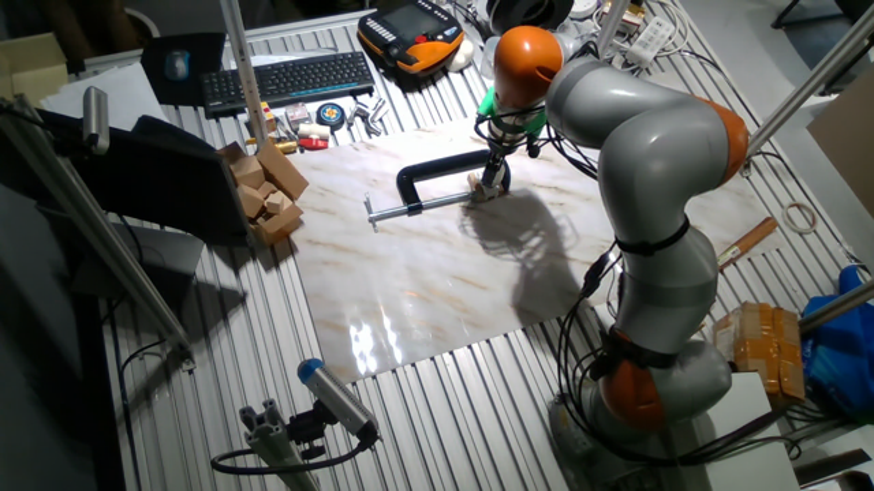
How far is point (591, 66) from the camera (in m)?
0.990
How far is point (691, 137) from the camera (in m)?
0.814
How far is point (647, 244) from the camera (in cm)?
87.1
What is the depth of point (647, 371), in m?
0.933
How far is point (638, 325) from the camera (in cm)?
93.5
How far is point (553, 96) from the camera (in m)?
1.013
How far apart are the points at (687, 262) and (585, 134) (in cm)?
25.6
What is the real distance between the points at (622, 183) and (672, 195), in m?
0.069
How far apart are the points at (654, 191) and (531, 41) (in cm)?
41.8
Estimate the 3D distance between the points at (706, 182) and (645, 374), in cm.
30.1
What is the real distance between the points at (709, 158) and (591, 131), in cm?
20.2
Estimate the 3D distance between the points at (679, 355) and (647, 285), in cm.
12.3
